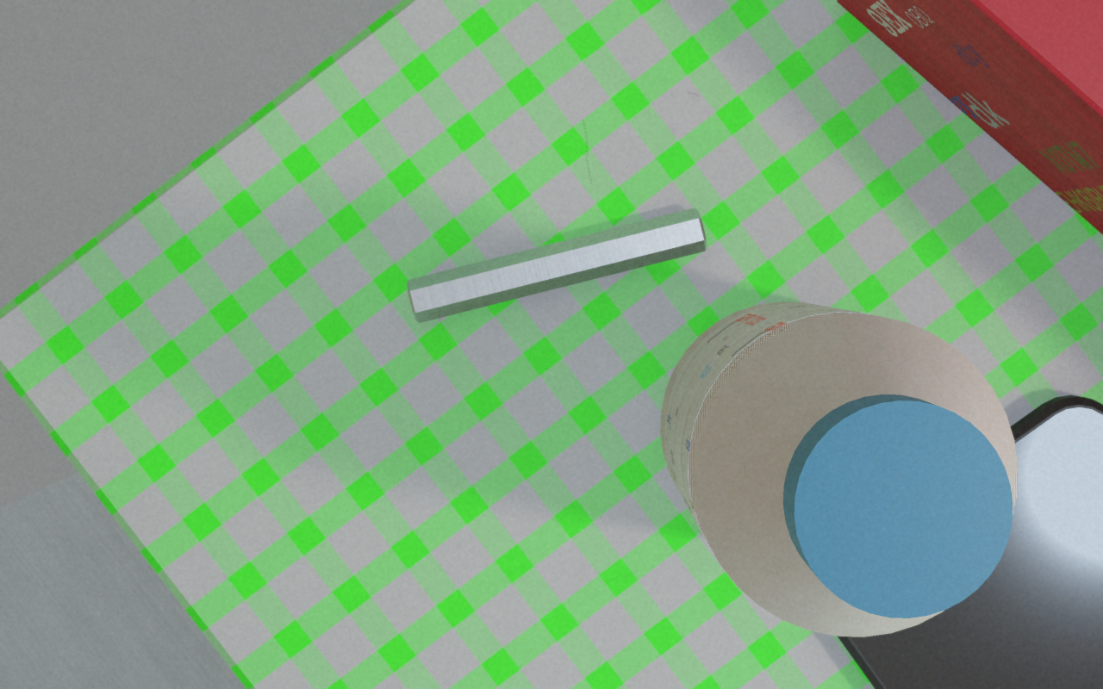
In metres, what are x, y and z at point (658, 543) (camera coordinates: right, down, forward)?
(0.022, 0.041, 0.413)

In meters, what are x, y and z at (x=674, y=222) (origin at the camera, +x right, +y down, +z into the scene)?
(0.025, -0.025, 0.403)

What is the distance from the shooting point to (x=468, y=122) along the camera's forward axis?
0.410 metres

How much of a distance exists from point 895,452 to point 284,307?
17.2 centimetres

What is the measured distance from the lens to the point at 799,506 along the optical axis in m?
0.275

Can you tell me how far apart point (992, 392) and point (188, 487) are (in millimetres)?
175

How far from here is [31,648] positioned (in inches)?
37.32

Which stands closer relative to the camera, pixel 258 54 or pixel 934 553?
pixel 934 553

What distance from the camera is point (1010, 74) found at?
0.354 m

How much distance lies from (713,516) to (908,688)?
0.113 metres

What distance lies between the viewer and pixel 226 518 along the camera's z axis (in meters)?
0.413

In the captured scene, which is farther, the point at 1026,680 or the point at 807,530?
the point at 1026,680

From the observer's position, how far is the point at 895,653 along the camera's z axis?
40.6 centimetres

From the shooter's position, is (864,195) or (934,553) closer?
(934,553)

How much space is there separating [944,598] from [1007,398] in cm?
14.5

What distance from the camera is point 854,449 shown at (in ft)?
0.900

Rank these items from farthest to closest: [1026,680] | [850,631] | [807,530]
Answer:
[1026,680] > [850,631] > [807,530]

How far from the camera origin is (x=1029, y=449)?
405 mm

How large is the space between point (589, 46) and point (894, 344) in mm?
127

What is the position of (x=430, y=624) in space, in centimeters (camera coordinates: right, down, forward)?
(-2.5, 5.8, 41.4)

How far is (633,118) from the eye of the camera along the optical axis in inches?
16.13

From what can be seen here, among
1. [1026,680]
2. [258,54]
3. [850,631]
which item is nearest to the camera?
[850,631]

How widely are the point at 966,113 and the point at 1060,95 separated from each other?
0.067 meters
